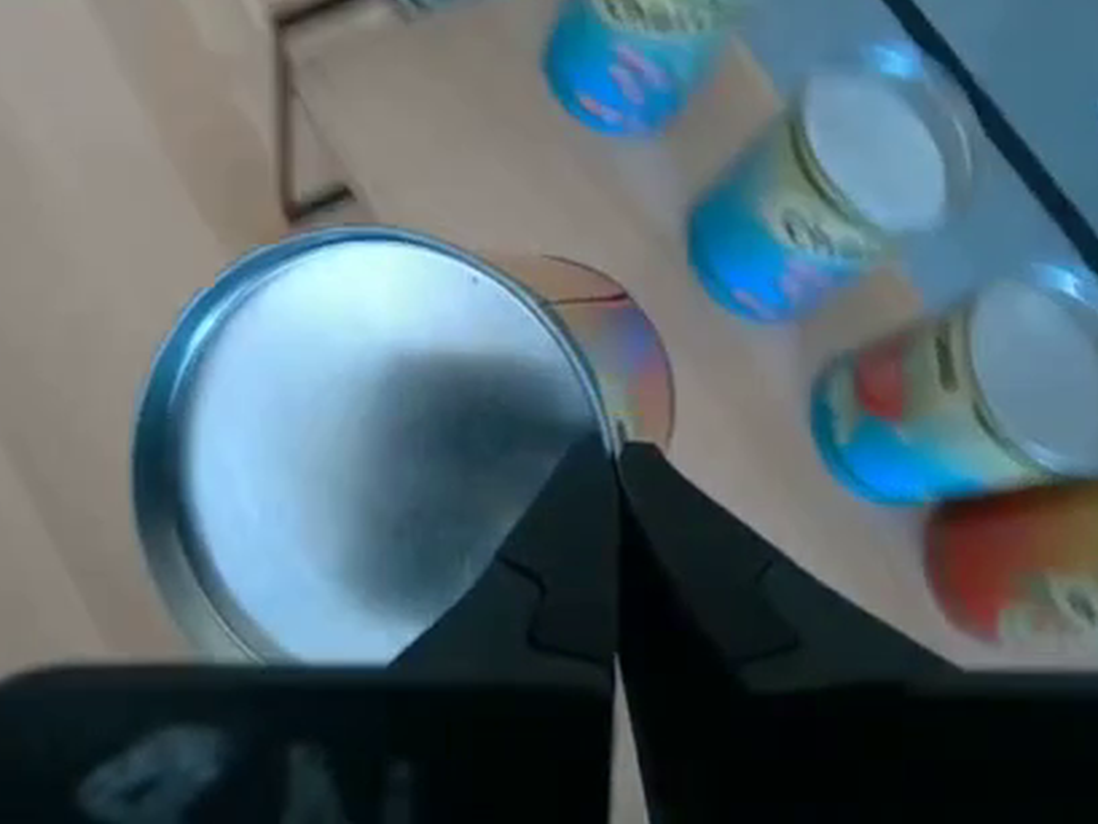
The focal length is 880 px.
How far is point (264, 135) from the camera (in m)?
0.506
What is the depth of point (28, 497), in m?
0.425
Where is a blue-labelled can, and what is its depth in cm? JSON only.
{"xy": [846, 178], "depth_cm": 28.2}
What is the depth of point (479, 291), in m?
0.119
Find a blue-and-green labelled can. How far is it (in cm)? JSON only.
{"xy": [651, 14], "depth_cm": 31.0}
